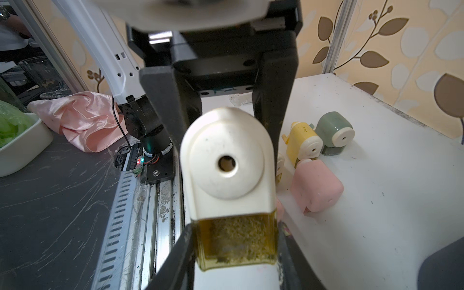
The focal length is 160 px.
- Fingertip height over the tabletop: 0.195 m.
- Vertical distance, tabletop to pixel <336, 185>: 0.073 m.
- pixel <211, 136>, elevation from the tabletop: 0.245 m.
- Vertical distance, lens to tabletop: 0.297 m.
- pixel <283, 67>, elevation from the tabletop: 0.264 m.
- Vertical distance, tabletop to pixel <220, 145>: 0.242 m.
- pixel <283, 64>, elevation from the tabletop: 0.266 m.
